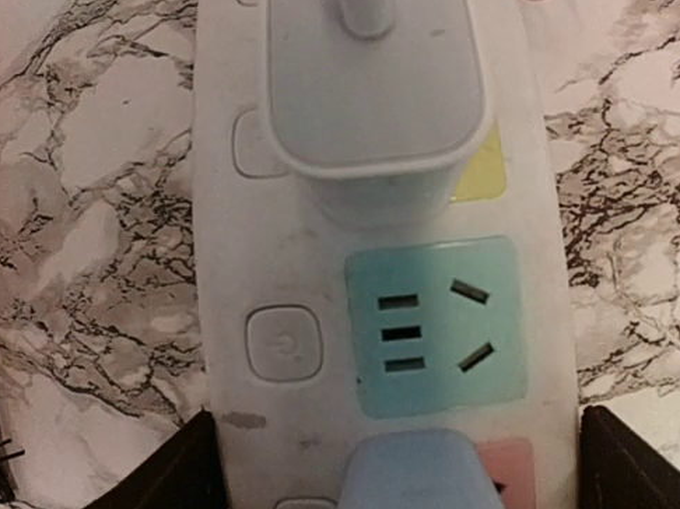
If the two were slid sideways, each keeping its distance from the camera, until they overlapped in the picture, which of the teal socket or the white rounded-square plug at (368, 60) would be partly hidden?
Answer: The teal socket.
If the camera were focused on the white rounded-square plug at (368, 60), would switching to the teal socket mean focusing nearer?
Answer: No.
